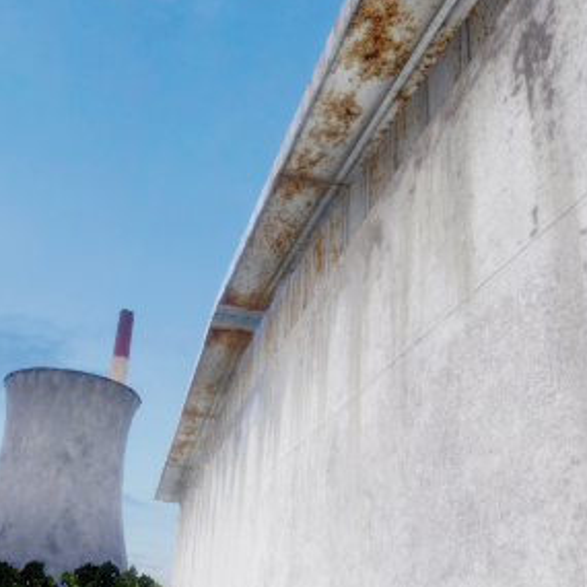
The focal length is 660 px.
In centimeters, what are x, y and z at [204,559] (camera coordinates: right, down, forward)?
(-138, 417, 968)

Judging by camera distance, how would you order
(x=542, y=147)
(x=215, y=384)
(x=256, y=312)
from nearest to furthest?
1. (x=542, y=147)
2. (x=256, y=312)
3. (x=215, y=384)

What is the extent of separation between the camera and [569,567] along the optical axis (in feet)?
7.12

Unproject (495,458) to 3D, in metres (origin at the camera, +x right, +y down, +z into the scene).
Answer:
(0.81, 0.69, 2.72)

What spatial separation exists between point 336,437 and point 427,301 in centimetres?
146

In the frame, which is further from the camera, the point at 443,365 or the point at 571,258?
the point at 443,365

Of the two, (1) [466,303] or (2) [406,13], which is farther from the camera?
(2) [406,13]

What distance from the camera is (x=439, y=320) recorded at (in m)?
3.48

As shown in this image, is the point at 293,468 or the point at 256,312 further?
the point at 256,312

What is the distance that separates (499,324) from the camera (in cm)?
293

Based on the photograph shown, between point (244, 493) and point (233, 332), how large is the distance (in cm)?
213

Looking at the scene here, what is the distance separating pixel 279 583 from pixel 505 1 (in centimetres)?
444

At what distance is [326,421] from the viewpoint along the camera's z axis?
16.4 ft

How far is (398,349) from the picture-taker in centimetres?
392

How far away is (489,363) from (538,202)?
0.67 m

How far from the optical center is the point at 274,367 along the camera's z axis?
7.08 metres

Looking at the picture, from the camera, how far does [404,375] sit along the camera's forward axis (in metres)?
3.76

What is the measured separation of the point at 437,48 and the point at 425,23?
207mm

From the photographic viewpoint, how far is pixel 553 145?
9.35 feet

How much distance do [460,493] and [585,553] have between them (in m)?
0.83

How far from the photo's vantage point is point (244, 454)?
797cm

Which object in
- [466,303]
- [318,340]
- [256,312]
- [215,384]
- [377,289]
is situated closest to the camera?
[466,303]

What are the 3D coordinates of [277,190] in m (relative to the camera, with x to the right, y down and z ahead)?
(-0.16, -0.79, 5.59)
